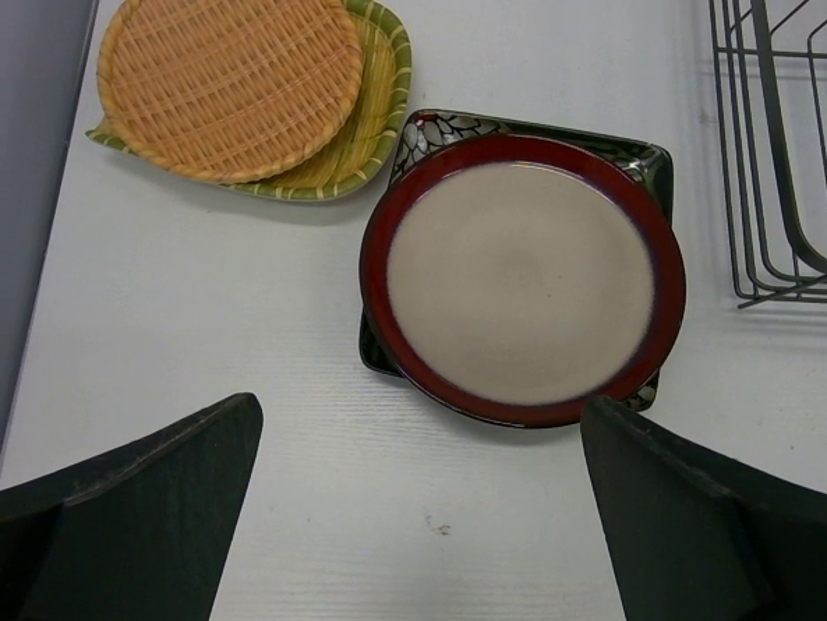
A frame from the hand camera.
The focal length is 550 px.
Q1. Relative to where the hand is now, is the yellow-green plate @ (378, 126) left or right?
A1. Left

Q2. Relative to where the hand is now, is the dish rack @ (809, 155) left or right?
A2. Right

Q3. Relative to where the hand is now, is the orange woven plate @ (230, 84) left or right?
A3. Left

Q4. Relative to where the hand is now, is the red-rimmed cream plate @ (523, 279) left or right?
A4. Right

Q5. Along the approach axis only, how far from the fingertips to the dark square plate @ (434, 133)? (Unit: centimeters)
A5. Approximately 27.4 cm

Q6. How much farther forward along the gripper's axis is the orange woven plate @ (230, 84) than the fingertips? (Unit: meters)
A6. Approximately 0.297 m

